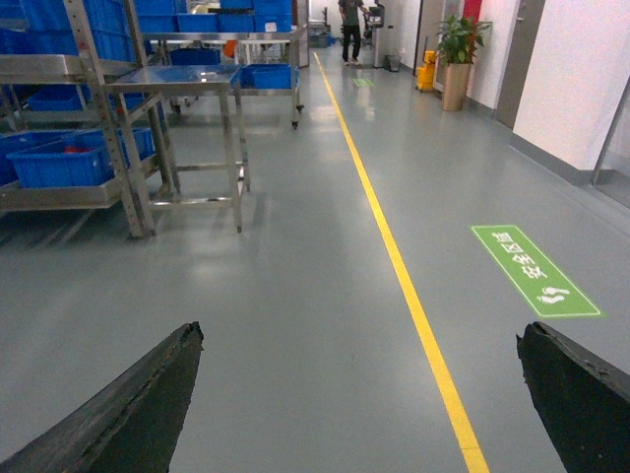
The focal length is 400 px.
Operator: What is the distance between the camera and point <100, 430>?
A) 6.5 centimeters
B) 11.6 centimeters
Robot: A
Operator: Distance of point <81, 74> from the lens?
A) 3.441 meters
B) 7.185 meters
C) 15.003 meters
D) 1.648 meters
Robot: D
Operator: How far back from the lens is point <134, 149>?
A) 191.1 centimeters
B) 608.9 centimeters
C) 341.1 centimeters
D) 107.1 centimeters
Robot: A
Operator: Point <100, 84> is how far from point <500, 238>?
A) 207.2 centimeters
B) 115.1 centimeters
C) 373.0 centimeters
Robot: A
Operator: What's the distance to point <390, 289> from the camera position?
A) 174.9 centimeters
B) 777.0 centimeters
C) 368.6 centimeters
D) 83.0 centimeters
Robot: A
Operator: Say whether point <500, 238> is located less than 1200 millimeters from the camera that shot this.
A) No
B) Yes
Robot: A
